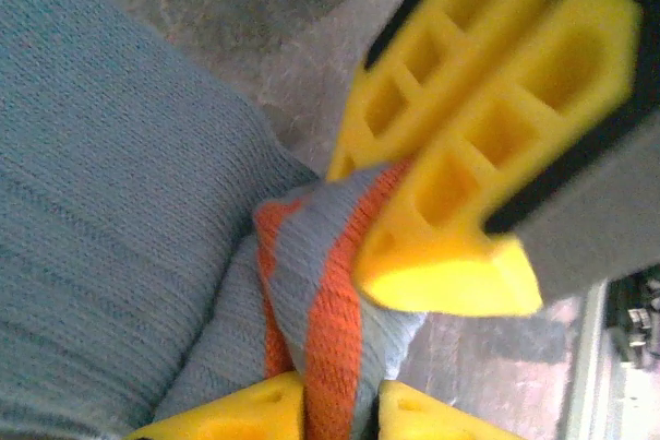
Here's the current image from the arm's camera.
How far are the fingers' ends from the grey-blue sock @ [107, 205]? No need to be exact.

Approximately 65mm

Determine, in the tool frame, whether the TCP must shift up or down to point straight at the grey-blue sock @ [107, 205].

Up

